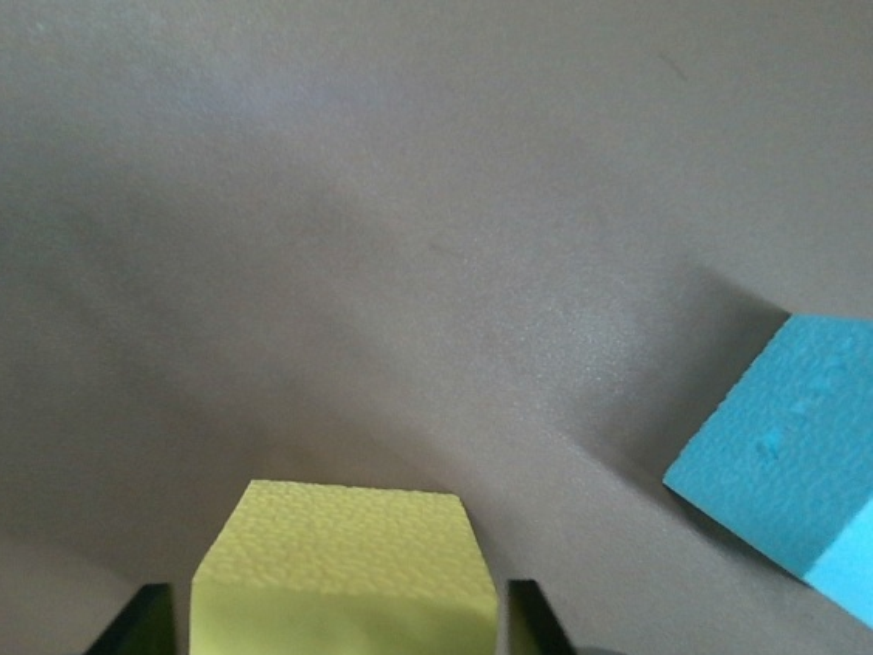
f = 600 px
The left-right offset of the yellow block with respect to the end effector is 0.003 m right.
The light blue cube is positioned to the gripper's right.
